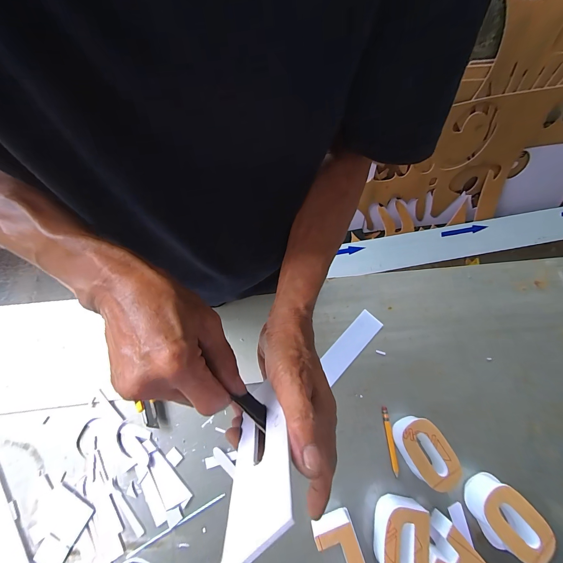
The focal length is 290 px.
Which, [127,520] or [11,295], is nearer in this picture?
[127,520]

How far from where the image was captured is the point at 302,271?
0.915ft

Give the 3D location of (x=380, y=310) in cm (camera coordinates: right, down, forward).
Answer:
(16.5, 4.8, 48.1)

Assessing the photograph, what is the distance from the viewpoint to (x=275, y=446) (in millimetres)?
190

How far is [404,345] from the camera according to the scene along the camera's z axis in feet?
1.519

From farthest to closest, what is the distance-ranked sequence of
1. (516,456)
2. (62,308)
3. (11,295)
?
(11,295)
(62,308)
(516,456)

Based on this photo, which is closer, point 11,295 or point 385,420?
point 385,420

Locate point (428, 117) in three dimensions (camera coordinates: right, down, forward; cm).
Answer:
(12.6, -14.0, 24.7)

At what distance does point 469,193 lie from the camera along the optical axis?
1.258m

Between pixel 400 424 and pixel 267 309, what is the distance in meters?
0.260

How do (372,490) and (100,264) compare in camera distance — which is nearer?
(100,264)

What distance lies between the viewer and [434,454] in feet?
1.242

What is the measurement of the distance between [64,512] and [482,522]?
55.2 centimetres

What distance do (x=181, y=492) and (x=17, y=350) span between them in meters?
0.343

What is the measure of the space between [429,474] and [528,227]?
1.414 metres

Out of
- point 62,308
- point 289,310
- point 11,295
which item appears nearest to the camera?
point 289,310

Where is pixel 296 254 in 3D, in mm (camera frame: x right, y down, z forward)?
(15, -27, 291)

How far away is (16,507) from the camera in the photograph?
0.388 meters

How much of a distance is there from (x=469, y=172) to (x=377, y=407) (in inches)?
45.77

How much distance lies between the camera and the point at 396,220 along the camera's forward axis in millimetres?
1279

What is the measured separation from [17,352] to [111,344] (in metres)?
0.406

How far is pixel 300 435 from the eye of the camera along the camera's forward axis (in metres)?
0.184

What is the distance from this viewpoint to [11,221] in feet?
0.749
